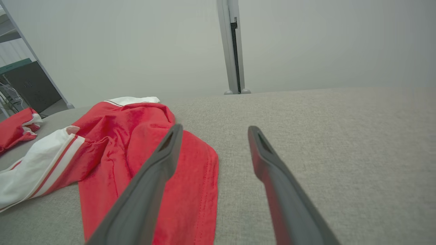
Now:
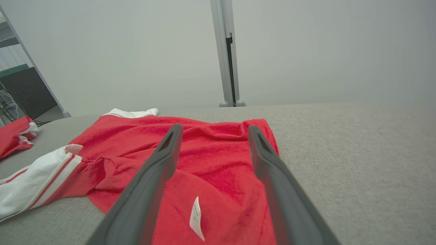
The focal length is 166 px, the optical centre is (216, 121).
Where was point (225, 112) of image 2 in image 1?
[231, 99]
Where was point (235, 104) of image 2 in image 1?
[240, 92]
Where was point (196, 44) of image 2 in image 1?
[199, 29]
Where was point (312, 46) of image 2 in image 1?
[322, 29]
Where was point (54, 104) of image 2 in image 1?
[59, 98]
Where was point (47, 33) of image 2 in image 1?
[47, 23]
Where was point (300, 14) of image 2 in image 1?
out of view
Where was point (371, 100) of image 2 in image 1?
[382, 86]
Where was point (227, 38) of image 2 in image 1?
[231, 23]
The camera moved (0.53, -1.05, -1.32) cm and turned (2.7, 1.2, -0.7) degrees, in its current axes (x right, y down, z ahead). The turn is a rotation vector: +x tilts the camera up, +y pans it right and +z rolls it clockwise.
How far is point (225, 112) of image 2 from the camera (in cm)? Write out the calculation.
Match in image 1: (231, 99)
Lens distortion: small
With the camera's turn undone = (231, 99) rotated by (-2.7, -1.2, 0.7) degrees = (228, 107)
Parallax in y = 107 - 112 = -5 px, too small to triangulate
Estimated depth: about 37.6 cm
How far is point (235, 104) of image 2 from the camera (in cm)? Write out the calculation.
Match in image 1: (240, 92)
Lens distortion: small
With the camera's turn undone = (240, 92) rotated by (-2.7, -1.2, 0.7) degrees = (237, 100)
Parallax in y = 100 - 104 = -4 px, too small to triangulate
Estimated depth: about 70.2 cm
